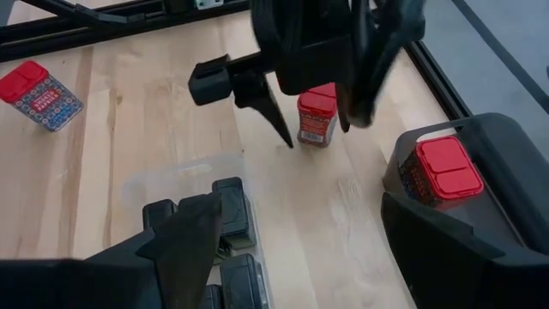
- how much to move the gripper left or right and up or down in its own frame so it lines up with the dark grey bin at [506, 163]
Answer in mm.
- Right 251 millimetres, then down 63 millimetres.
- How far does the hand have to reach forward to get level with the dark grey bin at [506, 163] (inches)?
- ~7.7 inches.
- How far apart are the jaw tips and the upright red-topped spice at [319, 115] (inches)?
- ~9.2 inches.
